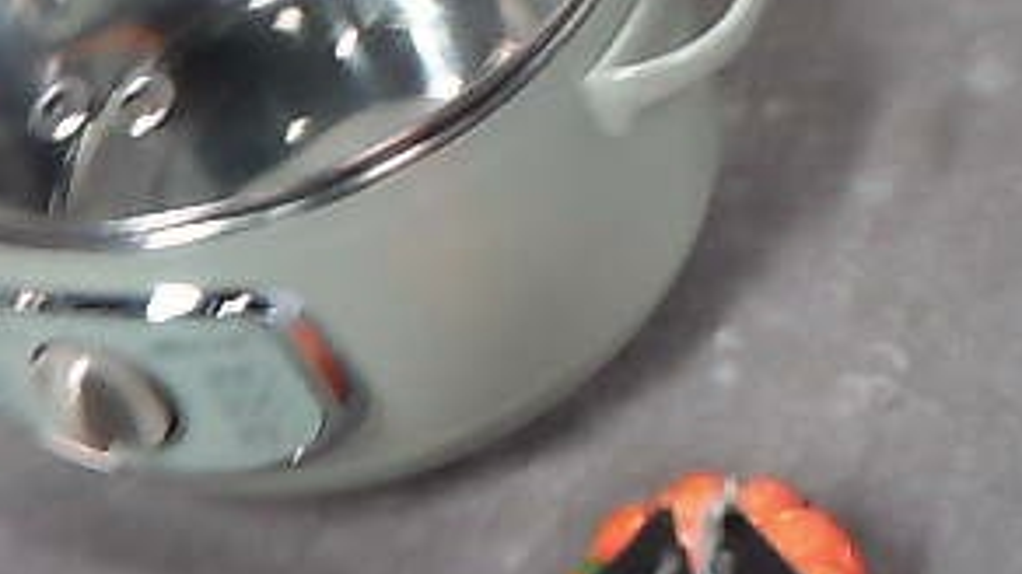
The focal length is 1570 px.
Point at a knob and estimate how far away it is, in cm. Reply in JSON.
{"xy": [103, 407], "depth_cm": 41.2}
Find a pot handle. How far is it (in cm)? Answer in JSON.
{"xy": [624, 89], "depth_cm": 41.5}
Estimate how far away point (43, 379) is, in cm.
41.5
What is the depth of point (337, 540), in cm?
47.9
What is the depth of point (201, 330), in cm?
39.6
